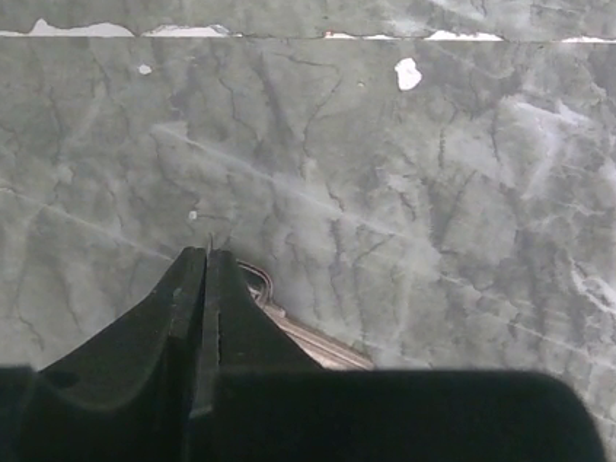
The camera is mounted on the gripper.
For my depth test, please say which of the point at (372, 328) and the point at (536, 452) is the farther object.
Answer:
the point at (372, 328)
Next, the distance between the point at (536, 452) and the point at (372, 328). A rough figure will do.
Answer:
13 cm
Please report the distance between the lens and the point at (310, 260). A rough figure will do.
Answer:
16 cm
